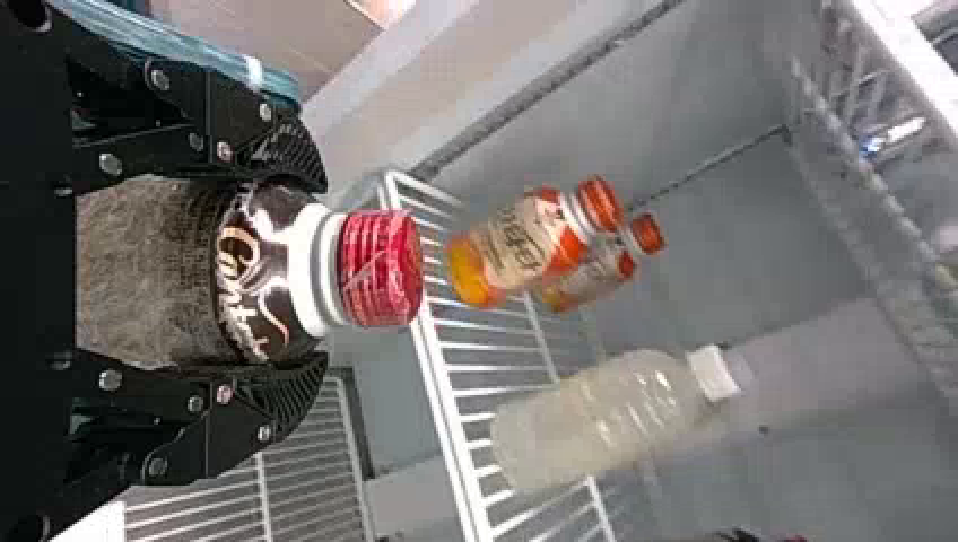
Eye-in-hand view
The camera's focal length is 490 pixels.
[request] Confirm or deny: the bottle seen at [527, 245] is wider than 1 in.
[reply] Yep.
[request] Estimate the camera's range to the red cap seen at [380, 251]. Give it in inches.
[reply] About 6.1 in.
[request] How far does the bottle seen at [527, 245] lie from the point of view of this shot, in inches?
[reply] About 13.3 in.
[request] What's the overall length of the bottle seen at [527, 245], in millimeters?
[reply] About 131 mm.
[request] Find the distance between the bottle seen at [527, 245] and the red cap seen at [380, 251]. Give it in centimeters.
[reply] About 19.2 cm.
